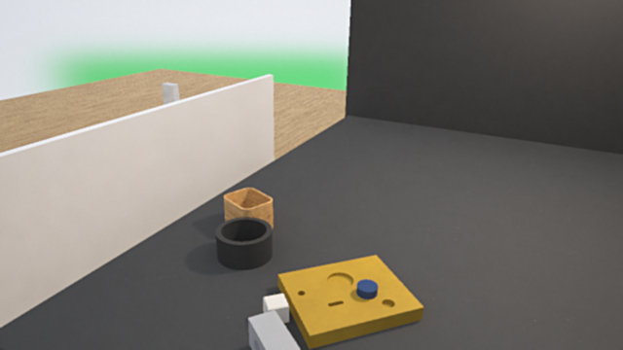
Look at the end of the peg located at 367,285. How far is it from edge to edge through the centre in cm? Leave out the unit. 3.0
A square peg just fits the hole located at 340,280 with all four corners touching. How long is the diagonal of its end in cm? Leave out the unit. 4.0
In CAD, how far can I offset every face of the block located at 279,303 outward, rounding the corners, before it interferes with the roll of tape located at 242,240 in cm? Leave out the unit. 11.1
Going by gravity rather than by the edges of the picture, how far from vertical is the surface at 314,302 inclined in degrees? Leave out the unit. 90
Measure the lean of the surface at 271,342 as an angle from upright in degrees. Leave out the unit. 90
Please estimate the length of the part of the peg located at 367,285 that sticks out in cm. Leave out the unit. 1.3
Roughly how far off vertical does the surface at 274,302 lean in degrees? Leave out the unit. 89
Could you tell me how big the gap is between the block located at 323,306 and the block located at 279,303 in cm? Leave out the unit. 0.8
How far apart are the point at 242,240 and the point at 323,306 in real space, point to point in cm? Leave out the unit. 24.3
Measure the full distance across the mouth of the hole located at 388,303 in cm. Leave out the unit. 1.8
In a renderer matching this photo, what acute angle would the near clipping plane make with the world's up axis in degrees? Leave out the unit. 23
